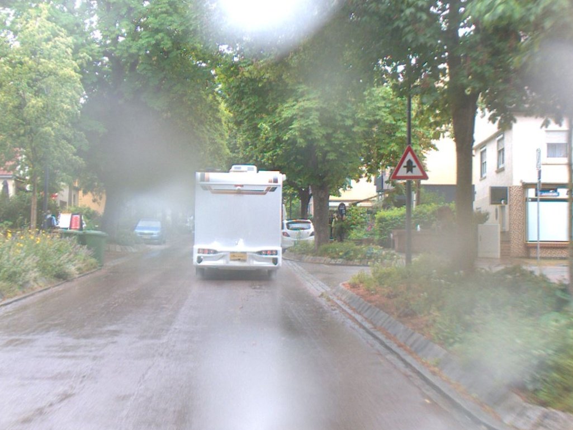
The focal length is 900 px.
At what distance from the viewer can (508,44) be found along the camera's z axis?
12059 millimetres

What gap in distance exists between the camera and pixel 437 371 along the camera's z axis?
29.7ft

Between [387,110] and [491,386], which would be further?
[387,110]

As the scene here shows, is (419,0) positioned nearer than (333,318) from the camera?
Yes

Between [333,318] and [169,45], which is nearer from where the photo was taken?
[333,318]

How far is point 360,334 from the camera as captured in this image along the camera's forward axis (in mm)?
12325

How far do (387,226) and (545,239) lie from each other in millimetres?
10198

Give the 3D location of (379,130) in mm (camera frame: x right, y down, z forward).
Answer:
(3347, -2913, 32680)

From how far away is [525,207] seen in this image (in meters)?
35.2

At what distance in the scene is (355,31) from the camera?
12043mm

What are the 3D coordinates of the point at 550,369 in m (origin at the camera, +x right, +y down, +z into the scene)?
(2.06, 1.15, 7.11)

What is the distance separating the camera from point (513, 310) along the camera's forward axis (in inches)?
367

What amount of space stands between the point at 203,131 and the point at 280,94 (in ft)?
33.4

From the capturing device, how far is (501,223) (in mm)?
37475

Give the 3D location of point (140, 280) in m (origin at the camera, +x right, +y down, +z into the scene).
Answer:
(-3.61, 1.54, 22.09)

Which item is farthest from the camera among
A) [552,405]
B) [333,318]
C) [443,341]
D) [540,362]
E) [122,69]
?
[122,69]

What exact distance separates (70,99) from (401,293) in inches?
509

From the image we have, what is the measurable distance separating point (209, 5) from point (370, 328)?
591cm

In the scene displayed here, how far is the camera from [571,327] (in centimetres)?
715

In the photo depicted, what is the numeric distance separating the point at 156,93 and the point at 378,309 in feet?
78.7

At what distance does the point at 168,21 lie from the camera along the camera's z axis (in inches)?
1378

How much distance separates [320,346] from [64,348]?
121 inches

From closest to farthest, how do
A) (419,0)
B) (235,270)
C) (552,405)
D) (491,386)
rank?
(552,405) → (491,386) → (419,0) → (235,270)
